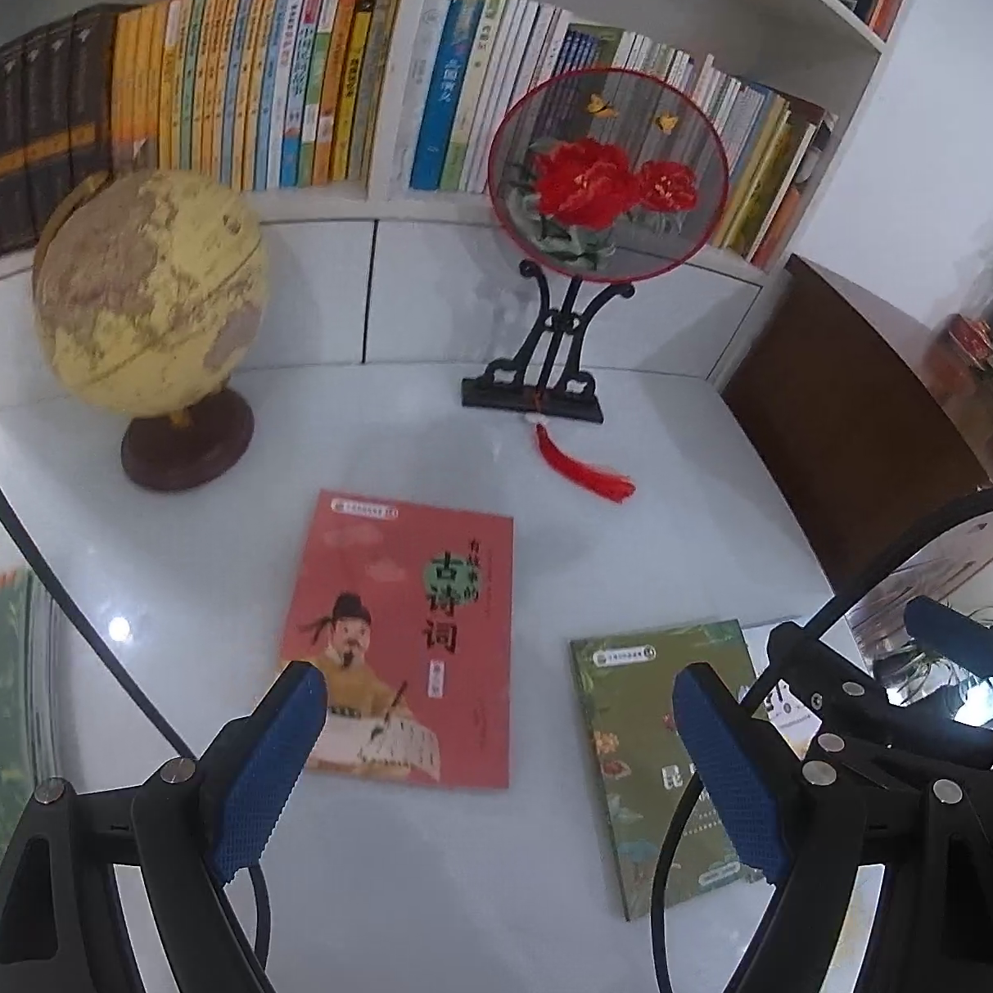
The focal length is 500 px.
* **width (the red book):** 0.169 metres
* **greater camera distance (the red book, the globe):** the red book
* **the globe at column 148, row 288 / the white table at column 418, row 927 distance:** 0.421 metres
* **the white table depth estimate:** 0.242 metres
